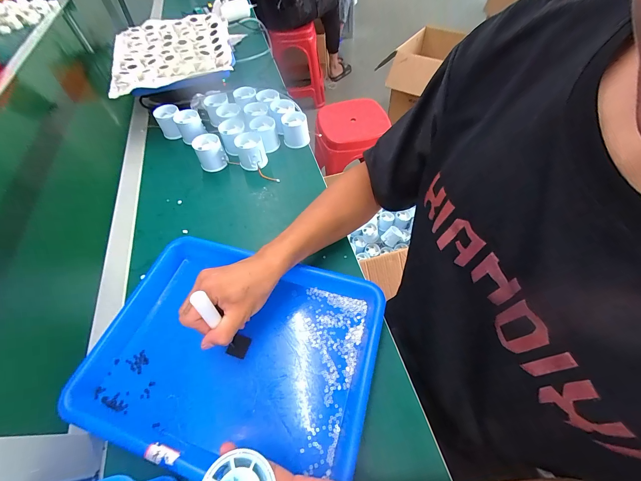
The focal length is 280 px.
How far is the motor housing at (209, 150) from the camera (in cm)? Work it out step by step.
Endpoints: (202, 134), (218, 171)
True size ≈ 8.2 cm
Size in pixels = sqrt((218 - 202)^2 + (171 - 134)^2) = 40 px
Depth = focal length * true size / size in pixels = 280 * 8.2 / 40 = 57.4 cm
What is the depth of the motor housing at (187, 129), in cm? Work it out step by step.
Endpoints: (175, 113), (191, 145)
True size ≈ 7.9 cm
Size in pixels = sqrt((191 - 175)^2 + (145 - 113)^2) = 36 px
Depth = focal length * true size / size in pixels = 280 * 7.9 / 36 = 61.4 cm
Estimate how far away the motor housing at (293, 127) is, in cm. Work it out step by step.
Endpoints: (295, 111), (295, 148)
True size ≈ 8.0 cm
Size in pixels = 148 - 111 = 37 px
Depth = focal length * true size / size in pixels = 280 * 8.0 / 37 = 60.5 cm
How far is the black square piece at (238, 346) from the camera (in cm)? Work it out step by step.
Endpoints: (243, 335), (233, 356)
True size ≈ 3.1 cm
Size in pixels = sqrt((243 - 233)^2 + (356 - 335)^2) = 23 px
Depth = focal length * true size / size in pixels = 280 * 3.1 / 23 = 37.7 cm
